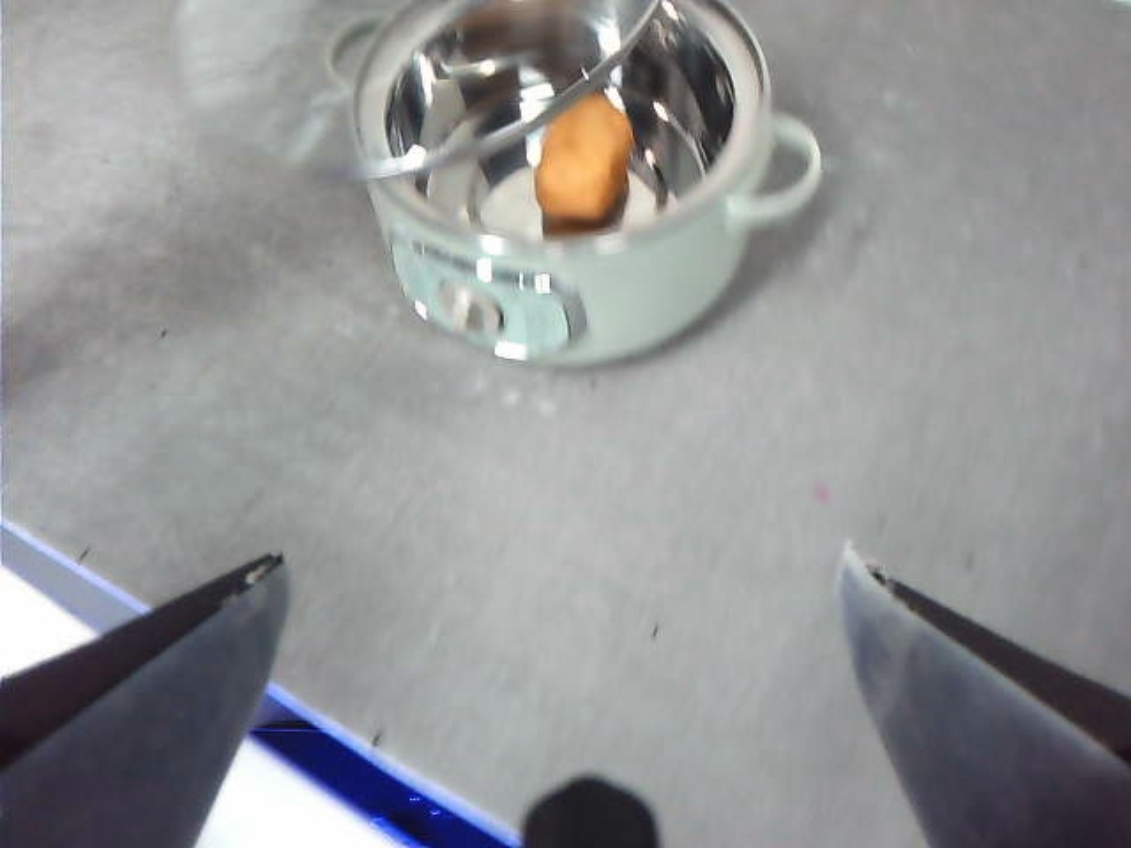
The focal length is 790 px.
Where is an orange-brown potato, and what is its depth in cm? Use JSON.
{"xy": [587, 145], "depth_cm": 48.0}
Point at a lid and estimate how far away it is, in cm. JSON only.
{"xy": [269, 66], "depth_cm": 66.3}
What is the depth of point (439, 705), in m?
0.439
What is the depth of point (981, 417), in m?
0.502
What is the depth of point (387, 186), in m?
0.442
